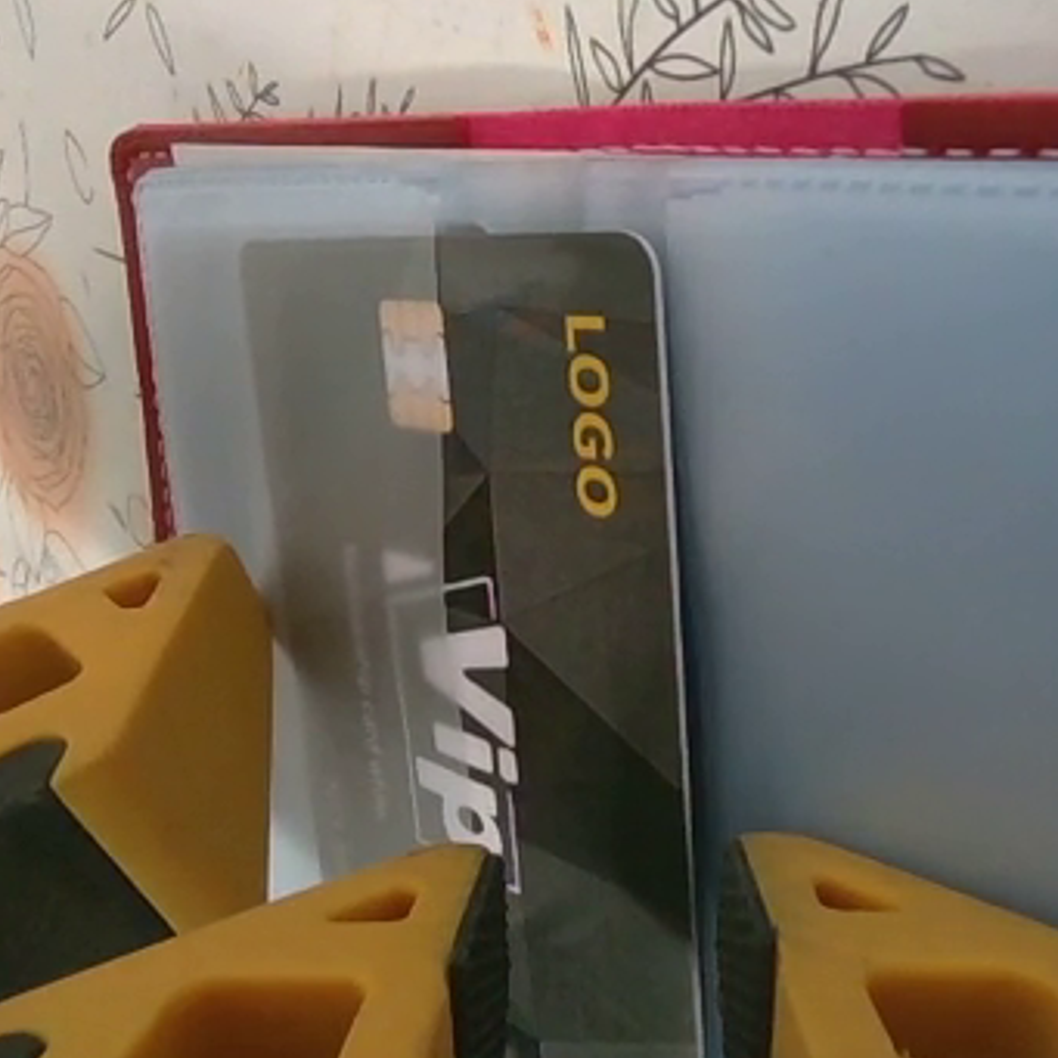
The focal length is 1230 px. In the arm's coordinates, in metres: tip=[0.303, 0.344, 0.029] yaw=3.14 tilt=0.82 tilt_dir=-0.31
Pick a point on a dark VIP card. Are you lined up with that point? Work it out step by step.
Dark VIP card: pixel (463, 383)
Where the gripper would land, going straight down: (658, 877)
Gap right in the picture: about -0.019 m
Gap up in the picture: about 0.038 m
Picture right, in the arm's axes = (cos(yaw), sin(yaw)) = (cos(3.14), sin(3.14)) = (-1.000, 0.002)
Picture up, in the arm's axes = (-sin(yaw), cos(yaw)) = (-0.002, -1.000)
Move = gap right * picture right + gap up * picture up = -0.019 * (-1.000, 0.002) + 0.038 * (-0.002, -1.000) = (0.019, -0.038) m
New position = tip + move = (0.303, 0.344) + (0.019, -0.038) = (0.322, 0.306) m
Length of the move = sqrt(0.019^2 + (-0.038)^2) = 0.042 m
Lined up (within 0.02 m)? 0.042 >= 0.02, so no
